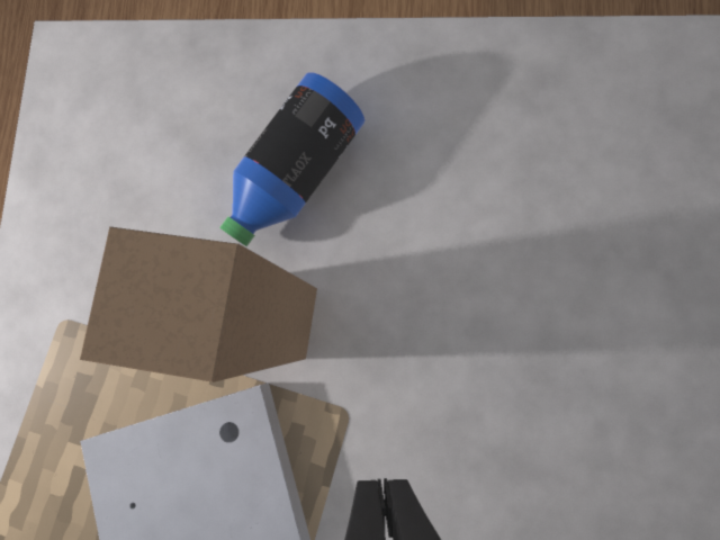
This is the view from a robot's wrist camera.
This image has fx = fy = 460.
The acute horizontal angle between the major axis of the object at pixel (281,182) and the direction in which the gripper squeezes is 53°.
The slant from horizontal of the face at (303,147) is 28°.
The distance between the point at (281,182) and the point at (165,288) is 0.189 m.
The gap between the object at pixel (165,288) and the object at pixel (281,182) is 0.026 m.
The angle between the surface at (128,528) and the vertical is 90°.
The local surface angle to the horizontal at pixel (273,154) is 0°.
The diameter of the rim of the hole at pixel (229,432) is 0.018 m.
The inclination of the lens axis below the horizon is 80°.
